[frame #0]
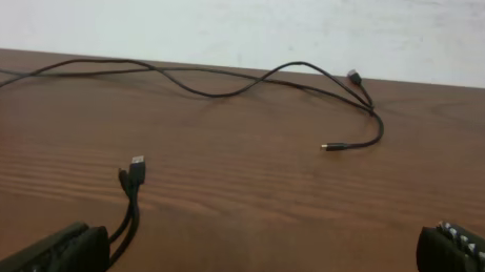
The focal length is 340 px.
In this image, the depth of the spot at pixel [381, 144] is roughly 0.428m.
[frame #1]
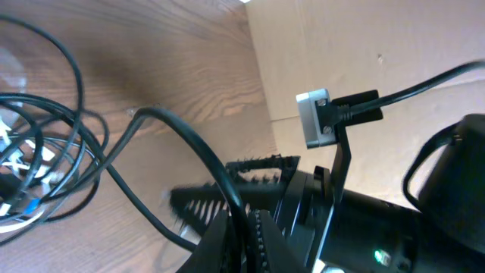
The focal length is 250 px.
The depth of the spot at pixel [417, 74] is 0.649m.
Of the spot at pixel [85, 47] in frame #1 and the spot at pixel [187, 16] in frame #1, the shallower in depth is the spot at pixel [85, 47] in frame #1.
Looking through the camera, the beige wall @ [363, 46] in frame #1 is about 0.693m away.
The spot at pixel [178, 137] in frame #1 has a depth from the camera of 0.479m.
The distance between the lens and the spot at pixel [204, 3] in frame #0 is 0.565m.
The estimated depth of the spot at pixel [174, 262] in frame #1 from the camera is 0.429m.
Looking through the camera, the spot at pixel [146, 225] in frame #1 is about 0.393m away.
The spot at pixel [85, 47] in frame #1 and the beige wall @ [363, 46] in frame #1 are 0.676m apart.
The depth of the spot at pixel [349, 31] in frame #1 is 0.703m.
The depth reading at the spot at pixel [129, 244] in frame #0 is 0.295m.
